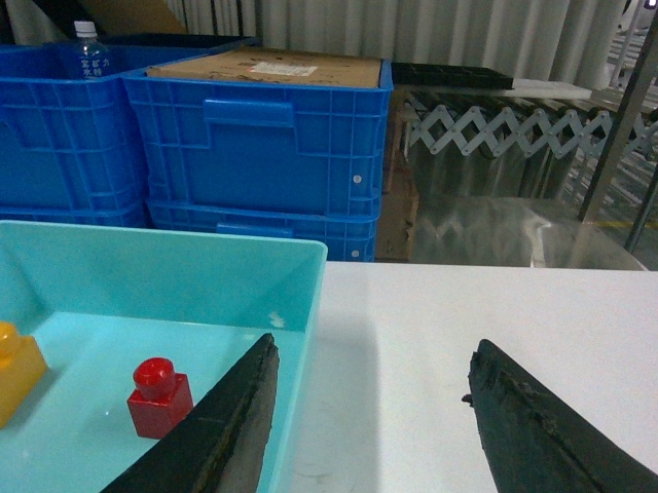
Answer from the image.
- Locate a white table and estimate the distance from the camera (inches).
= [492, 309], 18.1 inches
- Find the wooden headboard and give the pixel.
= No wooden headboard in this image.
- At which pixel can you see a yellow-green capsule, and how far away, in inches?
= No yellow-green capsule in view.
